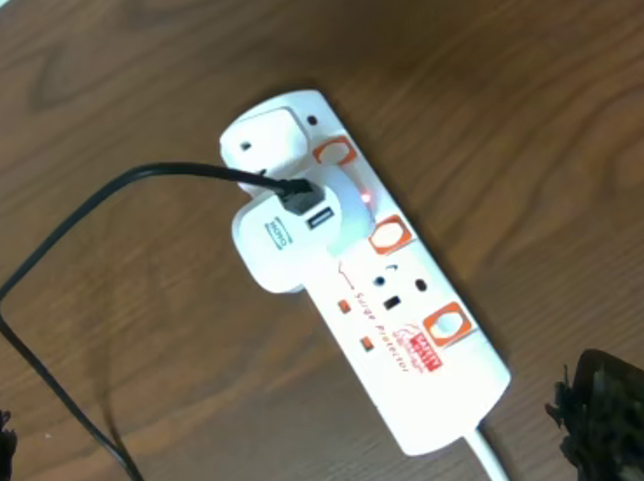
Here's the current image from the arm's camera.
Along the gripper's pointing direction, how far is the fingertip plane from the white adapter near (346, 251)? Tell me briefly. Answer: I'd say 17.8 centimetres.
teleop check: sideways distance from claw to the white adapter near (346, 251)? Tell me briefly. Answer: For the white adapter near (346, 251): 3.9 centimetres right.
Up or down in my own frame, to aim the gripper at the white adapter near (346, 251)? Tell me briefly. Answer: It's down.
